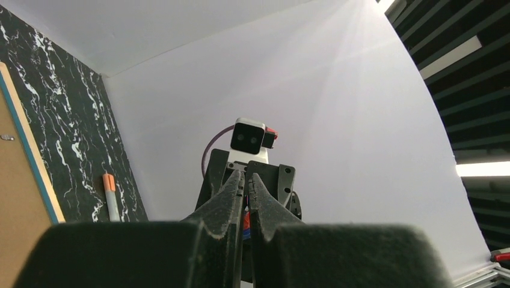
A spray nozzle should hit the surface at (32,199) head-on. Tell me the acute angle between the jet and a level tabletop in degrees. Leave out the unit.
88
